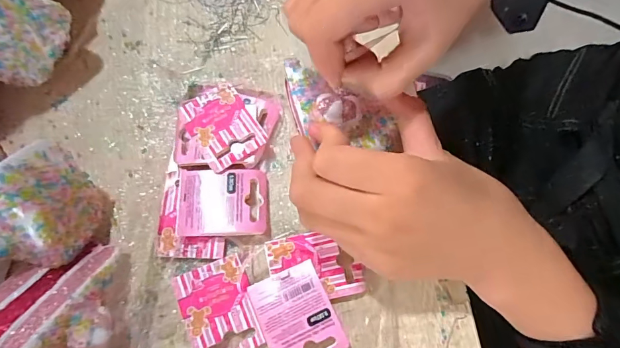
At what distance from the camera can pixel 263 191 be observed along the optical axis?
0.266 meters

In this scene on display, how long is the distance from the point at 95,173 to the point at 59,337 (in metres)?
0.116

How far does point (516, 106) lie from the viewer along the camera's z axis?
0.386m

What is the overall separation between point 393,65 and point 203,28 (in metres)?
0.186

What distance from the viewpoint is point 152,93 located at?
11.77 inches

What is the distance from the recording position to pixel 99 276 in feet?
0.761

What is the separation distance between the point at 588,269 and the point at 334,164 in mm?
238

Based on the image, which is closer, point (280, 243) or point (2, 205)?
point (2, 205)

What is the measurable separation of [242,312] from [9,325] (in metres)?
0.119

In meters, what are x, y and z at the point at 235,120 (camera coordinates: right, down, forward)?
(-0.053, -0.038, 0.276)

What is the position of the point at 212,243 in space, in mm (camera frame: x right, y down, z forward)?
(-65, 46, 258)

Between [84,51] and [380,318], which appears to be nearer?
[380,318]

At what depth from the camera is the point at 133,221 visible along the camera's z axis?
0.267 metres

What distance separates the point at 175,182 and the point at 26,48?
13.7cm

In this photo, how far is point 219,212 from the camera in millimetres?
254

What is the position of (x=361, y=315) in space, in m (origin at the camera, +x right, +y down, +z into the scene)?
(0.033, 0.091, 0.248)

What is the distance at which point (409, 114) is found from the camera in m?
0.224

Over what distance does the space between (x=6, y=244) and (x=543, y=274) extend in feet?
0.962

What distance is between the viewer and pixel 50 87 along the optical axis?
0.975ft

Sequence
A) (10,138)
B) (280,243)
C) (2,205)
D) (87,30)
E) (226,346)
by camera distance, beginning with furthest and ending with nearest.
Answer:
(87,30)
(10,138)
(280,243)
(226,346)
(2,205)

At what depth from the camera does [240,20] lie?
12.62 inches

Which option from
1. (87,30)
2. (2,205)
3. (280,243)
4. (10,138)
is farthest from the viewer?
(87,30)
